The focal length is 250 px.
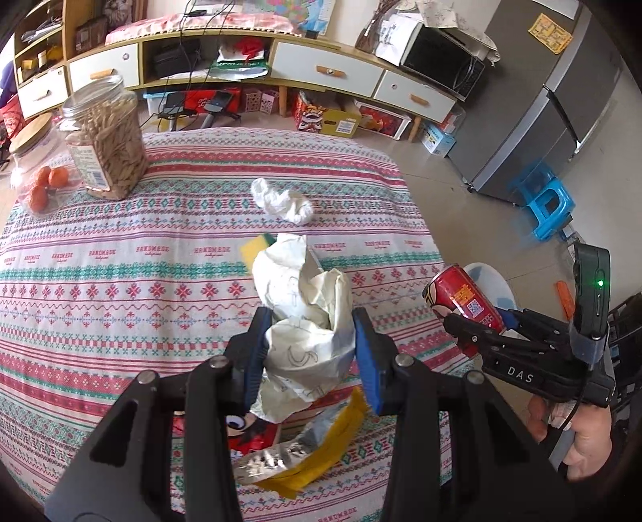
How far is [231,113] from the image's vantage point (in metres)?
0.846

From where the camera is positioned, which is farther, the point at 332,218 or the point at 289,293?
the point at 332,218

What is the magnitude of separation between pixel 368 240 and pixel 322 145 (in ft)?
0.655

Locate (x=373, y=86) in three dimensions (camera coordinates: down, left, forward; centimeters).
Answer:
(-73.9, -27.9, 89.0)

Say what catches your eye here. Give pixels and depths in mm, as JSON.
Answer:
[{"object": "patterned tablecloth", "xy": [120, 281], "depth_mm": 199}, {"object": "foil packet", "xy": [281, 458], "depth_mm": 124}]

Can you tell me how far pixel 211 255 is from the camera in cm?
25.1

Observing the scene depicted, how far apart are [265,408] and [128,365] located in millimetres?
158

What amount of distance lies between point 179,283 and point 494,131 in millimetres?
1469

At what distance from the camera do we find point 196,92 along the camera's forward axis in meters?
0.761

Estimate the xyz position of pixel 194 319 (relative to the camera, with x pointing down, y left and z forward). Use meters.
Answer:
(0.063, 0.111, 0.212)

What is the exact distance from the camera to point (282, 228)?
0.967ft

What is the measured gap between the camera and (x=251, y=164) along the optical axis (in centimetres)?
33.7

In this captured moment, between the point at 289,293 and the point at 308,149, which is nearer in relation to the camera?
the point at 289,293

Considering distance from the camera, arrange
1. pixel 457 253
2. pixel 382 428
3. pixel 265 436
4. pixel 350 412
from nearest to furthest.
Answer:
1. pixel 265 436
2. pixel 350 412
3. pixel 382 428
4. pixel 457 253

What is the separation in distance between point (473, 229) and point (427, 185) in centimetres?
30.7

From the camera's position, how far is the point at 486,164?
1.021 m

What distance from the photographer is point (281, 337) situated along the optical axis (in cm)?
9.7

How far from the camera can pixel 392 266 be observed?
0.307 meters
